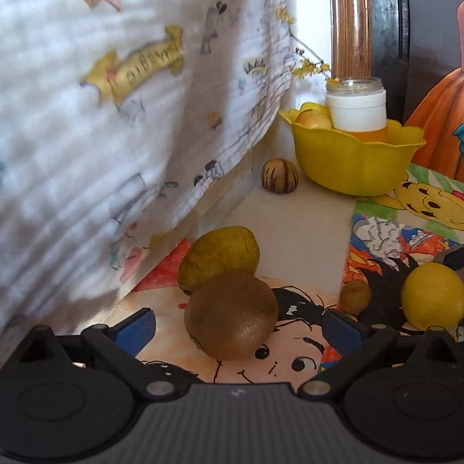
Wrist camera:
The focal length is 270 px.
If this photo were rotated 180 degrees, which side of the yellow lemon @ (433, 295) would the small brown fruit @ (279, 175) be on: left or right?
right
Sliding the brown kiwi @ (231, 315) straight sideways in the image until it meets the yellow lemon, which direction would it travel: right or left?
right
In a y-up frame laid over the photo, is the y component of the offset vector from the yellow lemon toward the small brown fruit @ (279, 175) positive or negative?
positive
